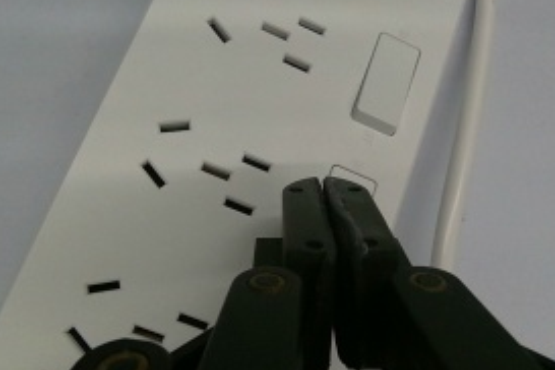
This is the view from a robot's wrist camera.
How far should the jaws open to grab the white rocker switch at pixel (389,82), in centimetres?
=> About 1.4 centimetres, judging by the image.
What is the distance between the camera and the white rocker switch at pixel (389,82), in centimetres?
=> I'd estimate 12.8 centimetres.
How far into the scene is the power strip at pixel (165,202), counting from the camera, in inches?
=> The power strip at pixel (165,202) sits about 4.4 inches away.
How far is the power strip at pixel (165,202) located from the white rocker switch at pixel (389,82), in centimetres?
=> Looks like 7.2 centimetres.
